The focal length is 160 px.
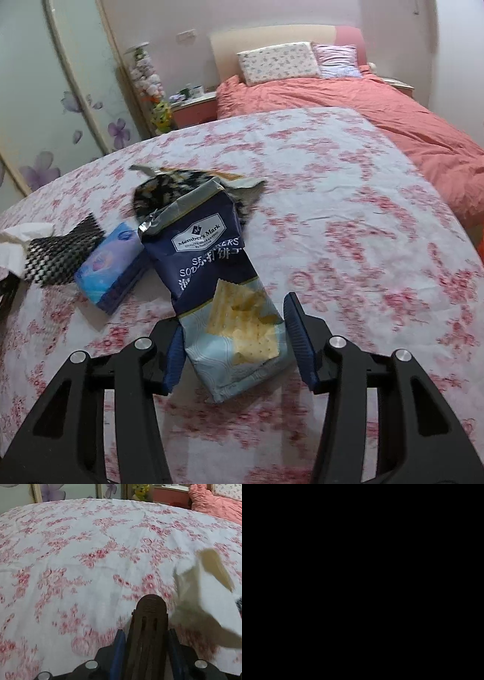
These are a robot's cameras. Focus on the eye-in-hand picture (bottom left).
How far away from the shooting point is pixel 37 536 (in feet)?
0.86

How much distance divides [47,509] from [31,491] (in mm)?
432

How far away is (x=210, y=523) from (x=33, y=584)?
32.2cm

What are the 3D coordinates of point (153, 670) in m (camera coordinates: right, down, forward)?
(0.019, 0.057, 0.091)

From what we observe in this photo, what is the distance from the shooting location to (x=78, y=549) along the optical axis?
0.709 feet

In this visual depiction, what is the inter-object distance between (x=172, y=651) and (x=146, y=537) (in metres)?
0.18

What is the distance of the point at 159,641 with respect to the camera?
0.10m

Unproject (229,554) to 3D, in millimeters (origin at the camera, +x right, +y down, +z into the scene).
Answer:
(162, -46, 202)

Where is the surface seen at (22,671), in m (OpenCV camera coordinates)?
(-0.089, 0.072, 0.104)

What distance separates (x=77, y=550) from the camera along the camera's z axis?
0.705ft

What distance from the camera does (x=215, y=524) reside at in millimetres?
276

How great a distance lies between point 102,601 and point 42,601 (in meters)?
0.07

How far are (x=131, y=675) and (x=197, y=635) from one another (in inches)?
2.66

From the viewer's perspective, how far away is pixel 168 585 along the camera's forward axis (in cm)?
16.3

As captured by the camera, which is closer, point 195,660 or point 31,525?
point 195,660

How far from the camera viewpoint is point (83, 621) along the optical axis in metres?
0.14

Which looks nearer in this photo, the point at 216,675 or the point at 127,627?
the point at 216,675

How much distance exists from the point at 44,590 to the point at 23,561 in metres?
0.09

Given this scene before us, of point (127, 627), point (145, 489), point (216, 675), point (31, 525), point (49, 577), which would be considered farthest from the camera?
point (145, 489)

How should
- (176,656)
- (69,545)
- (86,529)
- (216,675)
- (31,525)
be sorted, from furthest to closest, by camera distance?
(31,525)
(86,529)
(69,545)
(176,656)
(216,675)

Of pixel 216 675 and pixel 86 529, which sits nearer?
pixel 216 675

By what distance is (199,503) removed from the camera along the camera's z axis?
115.6 centimetres

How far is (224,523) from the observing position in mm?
284
